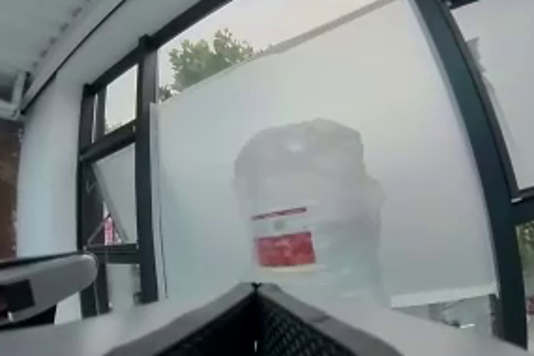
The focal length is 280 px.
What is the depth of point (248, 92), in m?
1.426
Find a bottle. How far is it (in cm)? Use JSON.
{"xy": [310, 203], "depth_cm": 47.3}
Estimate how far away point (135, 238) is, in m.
1.742
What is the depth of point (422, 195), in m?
0.922
